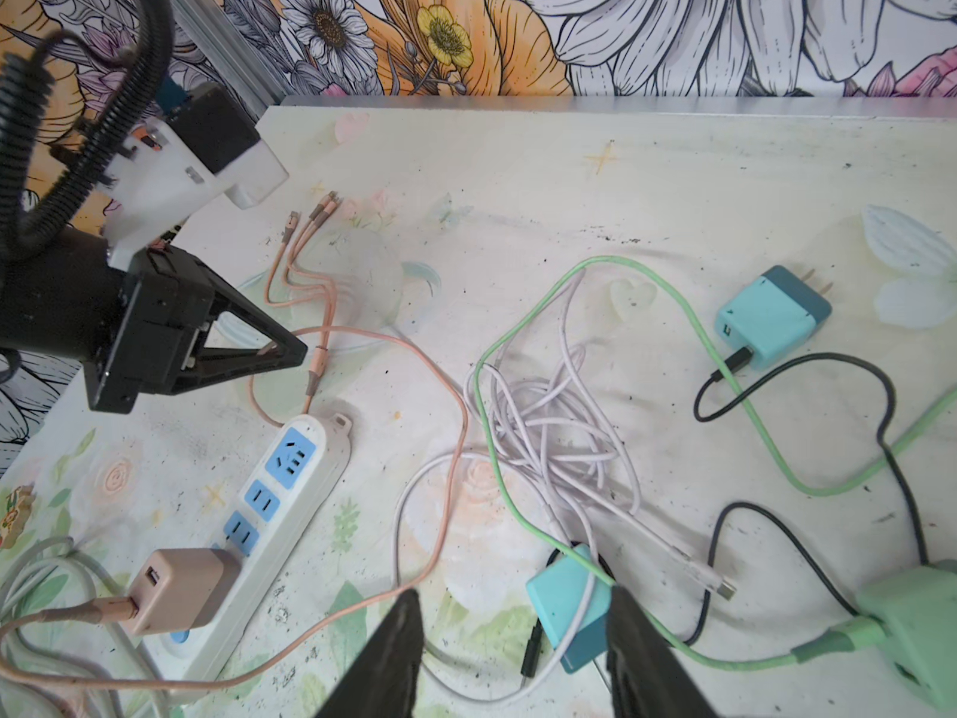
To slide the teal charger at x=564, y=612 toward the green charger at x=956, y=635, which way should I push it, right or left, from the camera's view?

right

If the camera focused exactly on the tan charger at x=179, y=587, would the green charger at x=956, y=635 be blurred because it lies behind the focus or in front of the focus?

in front of the focus

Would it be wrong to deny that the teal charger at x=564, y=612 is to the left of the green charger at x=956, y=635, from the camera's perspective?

yes

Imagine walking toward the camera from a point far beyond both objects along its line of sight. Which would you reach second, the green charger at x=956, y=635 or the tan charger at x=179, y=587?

the green charger

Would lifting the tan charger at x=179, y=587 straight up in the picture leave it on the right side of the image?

no

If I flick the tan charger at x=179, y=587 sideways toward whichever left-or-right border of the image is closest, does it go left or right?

left

